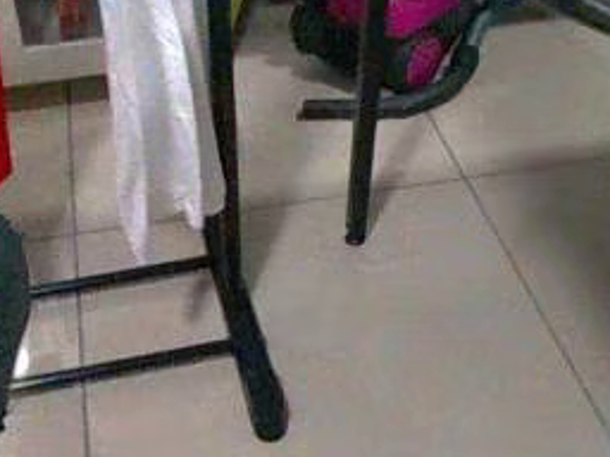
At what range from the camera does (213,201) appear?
1.06m

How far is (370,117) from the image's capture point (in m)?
1.21

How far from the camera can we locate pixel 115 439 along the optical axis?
1096mm

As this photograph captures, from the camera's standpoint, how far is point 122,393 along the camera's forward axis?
1144 millimetres

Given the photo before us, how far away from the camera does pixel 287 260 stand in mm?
1299

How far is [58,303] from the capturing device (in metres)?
1.25

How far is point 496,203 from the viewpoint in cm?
137.9

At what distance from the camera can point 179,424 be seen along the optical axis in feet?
3.64

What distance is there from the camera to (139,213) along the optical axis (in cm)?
94.3
